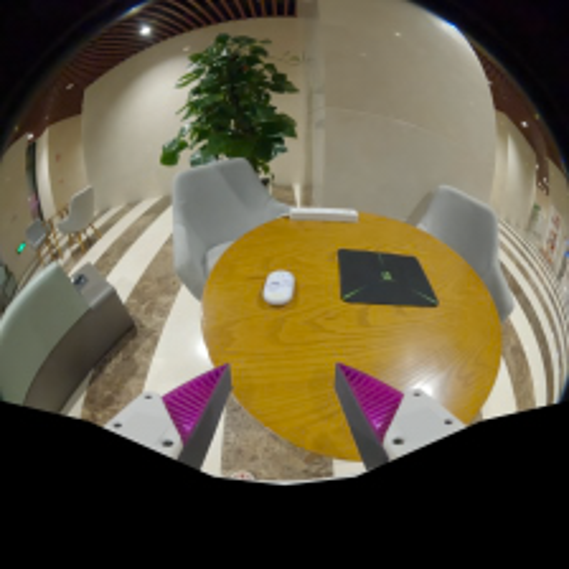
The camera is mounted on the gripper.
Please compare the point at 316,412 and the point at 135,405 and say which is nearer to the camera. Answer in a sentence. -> Looking at the point at 316,412 and the point at 135,405, what sits nearer the lens is the point at 135,405.
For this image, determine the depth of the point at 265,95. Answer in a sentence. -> The distance between the lens and the point at 265,95 is 43.9 inches.
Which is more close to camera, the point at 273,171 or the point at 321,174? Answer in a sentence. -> Comparing the point at 273,171 with the point at 321,174, the nearer to the camera is the point at 321,174.
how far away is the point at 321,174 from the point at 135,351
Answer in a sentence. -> The Euclidean distance from the point at 135,351 to the point at 321,174 measures 62.2 inches.
